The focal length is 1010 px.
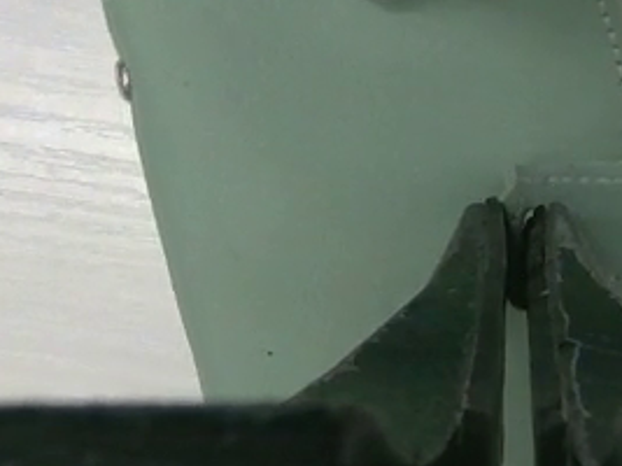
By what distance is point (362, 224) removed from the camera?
16.0 cm

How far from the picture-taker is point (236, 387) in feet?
0.571

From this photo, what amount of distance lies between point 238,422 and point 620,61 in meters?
0.122

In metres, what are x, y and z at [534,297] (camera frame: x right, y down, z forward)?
(0.024, 0.007, 0.108)

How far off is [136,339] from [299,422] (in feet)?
0.491

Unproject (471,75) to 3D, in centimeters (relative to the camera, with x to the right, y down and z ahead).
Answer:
(2.4, -2.3, 14.7)

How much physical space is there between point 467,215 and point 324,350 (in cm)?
4.3

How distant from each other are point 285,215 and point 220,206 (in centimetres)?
1.0

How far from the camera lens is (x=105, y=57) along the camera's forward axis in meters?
0.171

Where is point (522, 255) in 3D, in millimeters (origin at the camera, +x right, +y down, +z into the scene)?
(27, 3, 128)

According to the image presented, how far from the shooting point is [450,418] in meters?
0.074

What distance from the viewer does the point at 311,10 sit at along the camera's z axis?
150 millimetres

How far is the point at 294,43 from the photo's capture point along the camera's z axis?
6.01 inches

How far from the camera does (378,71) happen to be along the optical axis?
5.93 inches

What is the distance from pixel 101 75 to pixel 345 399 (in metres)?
0.106

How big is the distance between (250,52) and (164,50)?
0.043 feet

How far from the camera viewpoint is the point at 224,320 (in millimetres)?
170

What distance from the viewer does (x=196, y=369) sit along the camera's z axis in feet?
0.570
